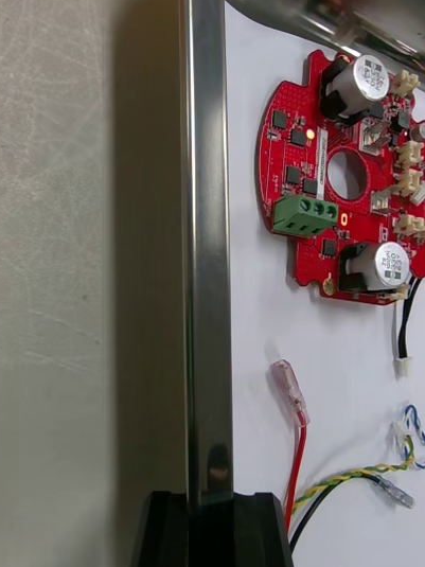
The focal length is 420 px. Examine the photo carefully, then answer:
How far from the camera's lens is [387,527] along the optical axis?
17.9 centimetres

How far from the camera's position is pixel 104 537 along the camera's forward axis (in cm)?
10.9

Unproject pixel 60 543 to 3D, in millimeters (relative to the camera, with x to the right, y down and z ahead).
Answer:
(-39, 66, 103)

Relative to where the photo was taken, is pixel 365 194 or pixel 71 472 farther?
pixel 365 194

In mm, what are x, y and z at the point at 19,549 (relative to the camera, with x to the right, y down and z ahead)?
(-47, 64, 97)

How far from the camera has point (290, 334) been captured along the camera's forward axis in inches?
6.10

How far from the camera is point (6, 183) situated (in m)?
0.100

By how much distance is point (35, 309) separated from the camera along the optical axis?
0.335 ft

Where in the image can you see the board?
(355, 181)

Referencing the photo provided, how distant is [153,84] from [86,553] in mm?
131

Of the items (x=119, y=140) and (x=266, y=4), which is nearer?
(x=119, y=140)

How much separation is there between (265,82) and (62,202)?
91 mm

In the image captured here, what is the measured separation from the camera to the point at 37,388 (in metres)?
0.101

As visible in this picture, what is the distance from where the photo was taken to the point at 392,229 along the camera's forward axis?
17.2 cm

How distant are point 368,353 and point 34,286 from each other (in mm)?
137

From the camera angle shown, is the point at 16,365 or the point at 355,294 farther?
the point at 355,294

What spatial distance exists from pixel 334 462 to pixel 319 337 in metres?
0.051

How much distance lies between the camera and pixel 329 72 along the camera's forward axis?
0.516 feet
